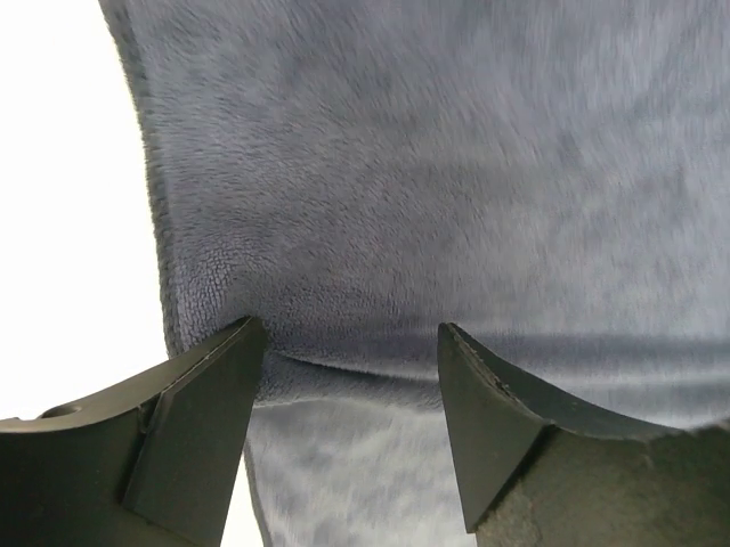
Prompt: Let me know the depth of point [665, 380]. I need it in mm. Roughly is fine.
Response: Roughly 180 millimetres

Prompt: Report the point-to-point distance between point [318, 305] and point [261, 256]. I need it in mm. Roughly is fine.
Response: Roughly 23 millimetres

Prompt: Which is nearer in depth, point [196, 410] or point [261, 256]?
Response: Point [196, 410]

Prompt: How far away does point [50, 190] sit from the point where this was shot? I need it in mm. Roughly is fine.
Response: Roughly 119 millimetres

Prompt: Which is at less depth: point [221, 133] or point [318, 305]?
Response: Point [221, 133]

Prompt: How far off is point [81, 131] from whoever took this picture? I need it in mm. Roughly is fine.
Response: Roughly 112 millimetres

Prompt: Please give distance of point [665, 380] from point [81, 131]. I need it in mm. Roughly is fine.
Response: Roughly 220 millimetres

